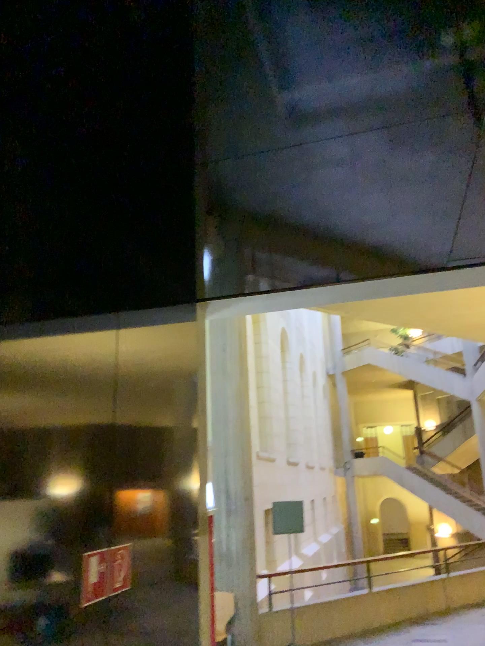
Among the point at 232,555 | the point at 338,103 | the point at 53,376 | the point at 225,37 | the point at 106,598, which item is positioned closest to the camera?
the point at 225,37

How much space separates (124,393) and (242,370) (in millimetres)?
1133

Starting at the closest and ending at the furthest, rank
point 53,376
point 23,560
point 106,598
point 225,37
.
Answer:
point 225,37 < point 23,560 < point 53,376 < point 106,598

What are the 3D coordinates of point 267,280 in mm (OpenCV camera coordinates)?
(150, -205, 3057)

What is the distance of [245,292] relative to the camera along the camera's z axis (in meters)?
3.00

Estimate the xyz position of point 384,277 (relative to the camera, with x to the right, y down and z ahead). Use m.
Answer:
(0.75, -0.20, 2.83)

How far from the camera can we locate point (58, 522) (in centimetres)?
149

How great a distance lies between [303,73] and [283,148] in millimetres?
347

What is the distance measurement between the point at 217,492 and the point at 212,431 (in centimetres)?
31

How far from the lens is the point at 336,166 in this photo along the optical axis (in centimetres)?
179

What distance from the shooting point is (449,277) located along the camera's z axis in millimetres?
2689

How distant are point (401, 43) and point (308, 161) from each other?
559 mm

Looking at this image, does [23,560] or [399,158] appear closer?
[23,560]

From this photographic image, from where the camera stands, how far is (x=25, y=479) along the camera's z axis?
54.4 inches

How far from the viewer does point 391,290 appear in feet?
9.52

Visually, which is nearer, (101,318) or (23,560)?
(23,560)

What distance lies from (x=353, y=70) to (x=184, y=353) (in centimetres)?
154

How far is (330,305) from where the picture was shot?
3.05 m

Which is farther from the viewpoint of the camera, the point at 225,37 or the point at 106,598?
the point at 106,598

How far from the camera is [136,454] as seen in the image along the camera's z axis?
1.99 metres

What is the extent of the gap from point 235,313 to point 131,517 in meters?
1.39

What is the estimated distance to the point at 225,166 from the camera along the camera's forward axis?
5.98ft

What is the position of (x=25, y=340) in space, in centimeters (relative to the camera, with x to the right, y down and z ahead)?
(-58, 7, 145)
